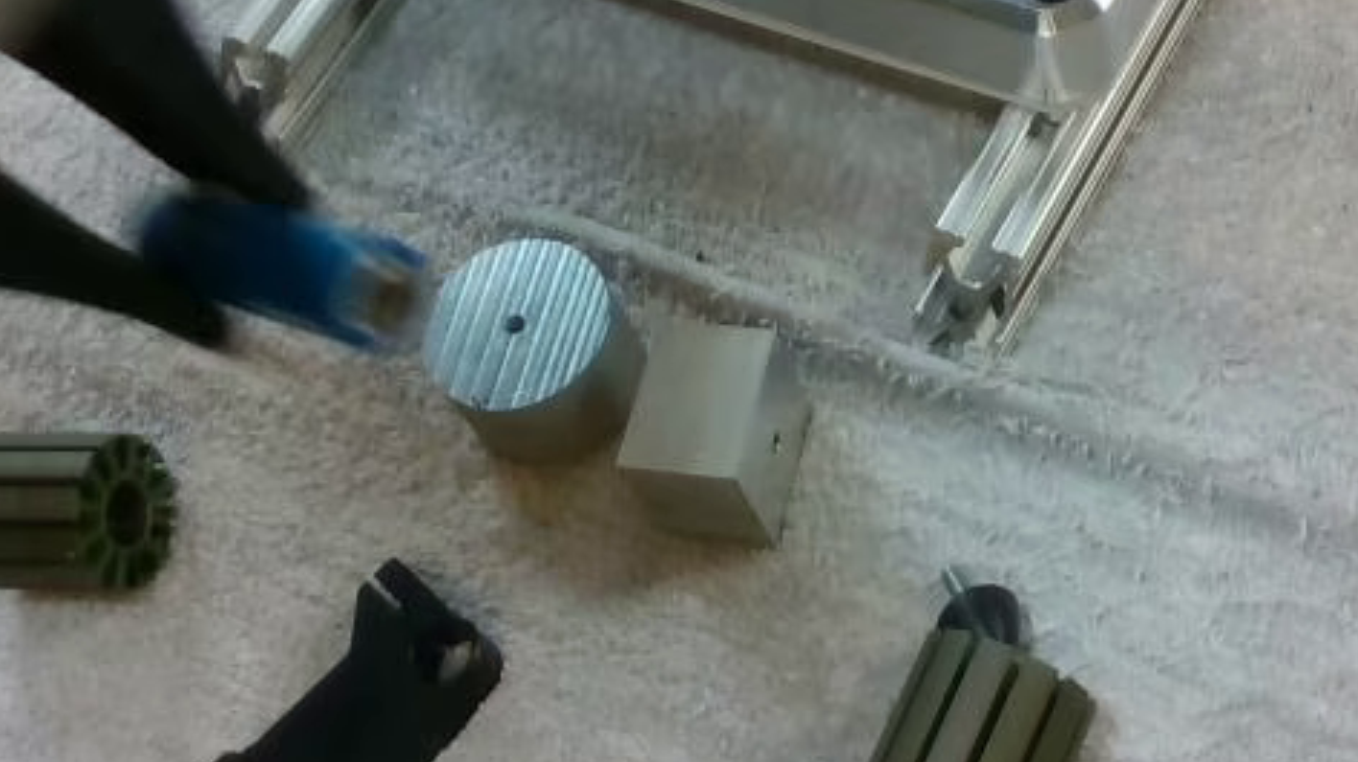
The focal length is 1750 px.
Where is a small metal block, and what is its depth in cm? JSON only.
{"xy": [709, 455], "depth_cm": 39.4}
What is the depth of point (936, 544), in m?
0.416
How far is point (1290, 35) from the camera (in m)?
0.459
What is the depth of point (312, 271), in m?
0.278
